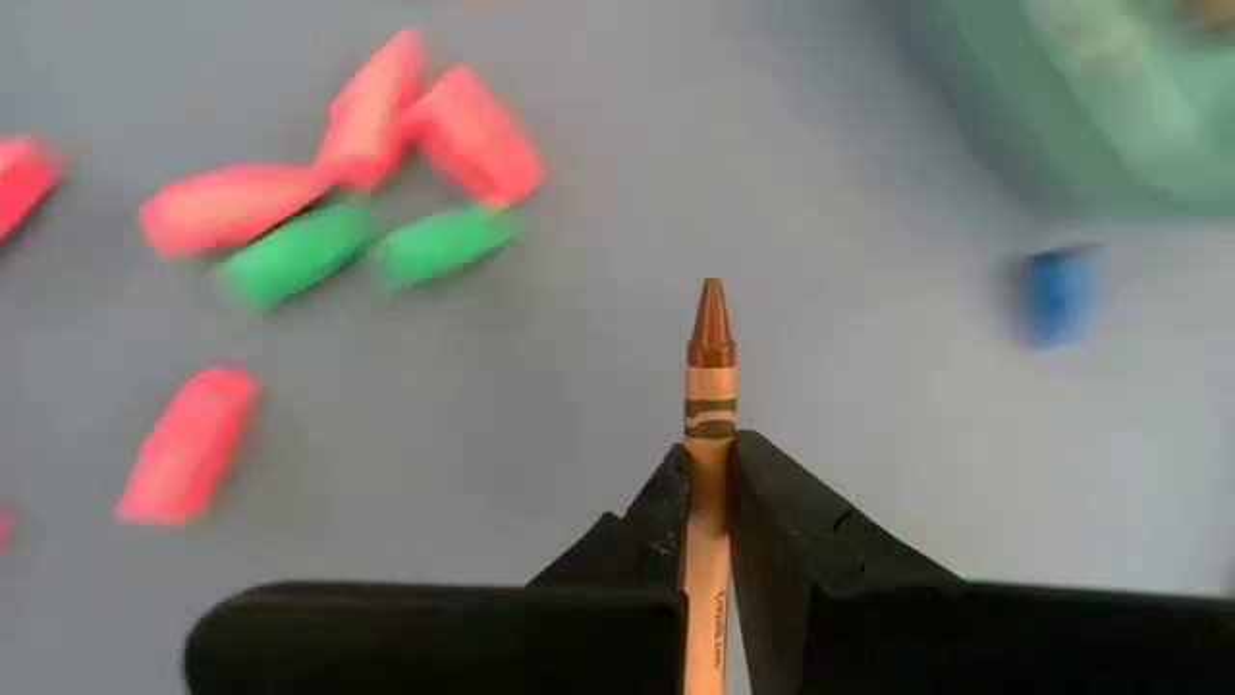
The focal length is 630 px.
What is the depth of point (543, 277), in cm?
12.9
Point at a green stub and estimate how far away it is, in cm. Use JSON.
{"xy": [311, 248], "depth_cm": 10.8}
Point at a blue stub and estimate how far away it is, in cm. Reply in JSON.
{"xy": [1056, 269], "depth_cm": 15.1}
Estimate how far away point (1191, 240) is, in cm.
17.3
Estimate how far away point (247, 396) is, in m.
0.115
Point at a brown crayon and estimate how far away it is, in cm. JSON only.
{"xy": [714, 348], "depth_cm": 9.9}
